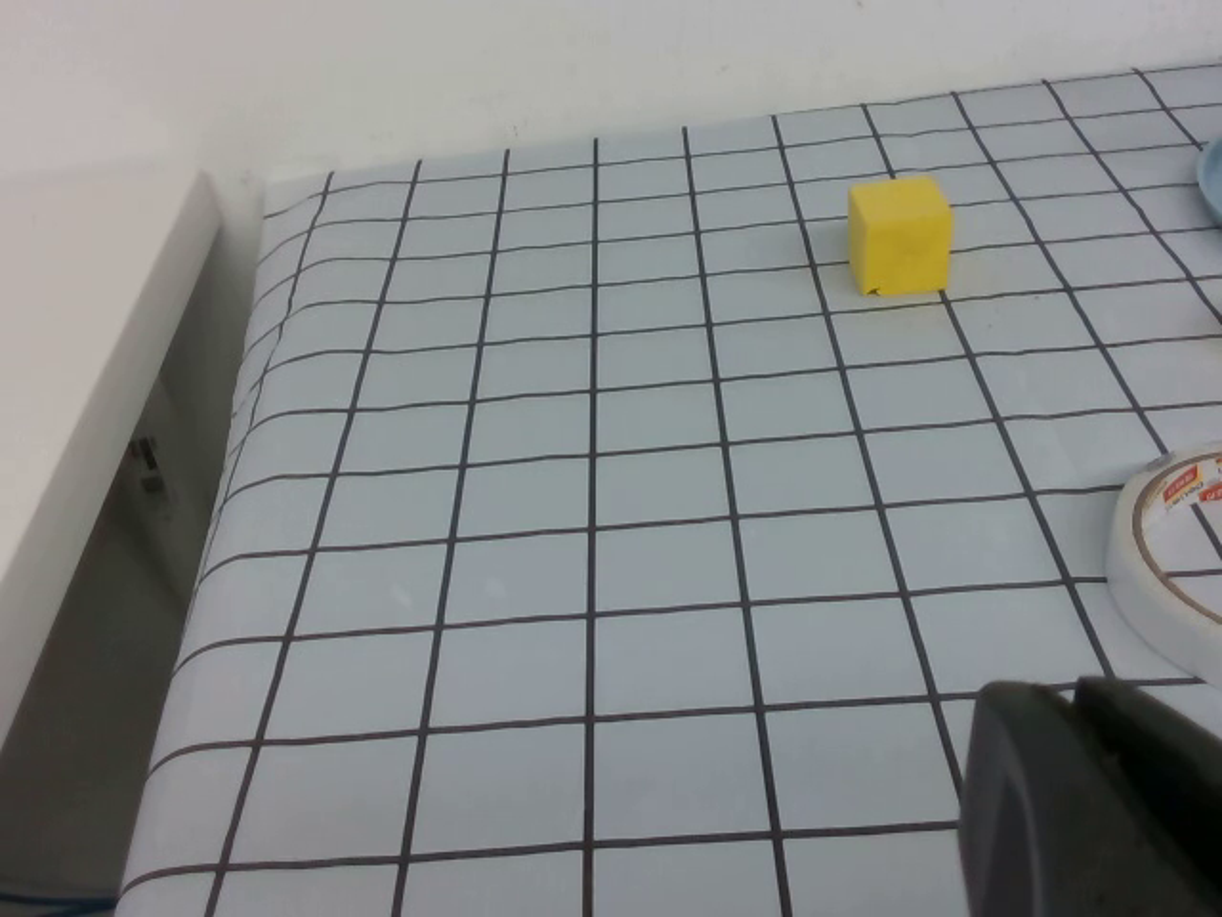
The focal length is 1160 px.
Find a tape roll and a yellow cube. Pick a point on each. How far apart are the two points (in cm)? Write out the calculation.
Tape roll: pixel (1169, 610), depth ≈ 32.7 cm
Yellow cube: pixel (902, 220), depth ≈ 47.7 cm
Gap in the image plane ≈ 14.6 cm
Depth gap = 47.7 − 32.7 = 15.0 cm
Distance = √(gap in the image plane² + depth gap²) = √(14.6² + 15.0²) = 20.9 cm
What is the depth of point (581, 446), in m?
0.44
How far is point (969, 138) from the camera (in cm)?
61.5
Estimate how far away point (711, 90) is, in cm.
65.9
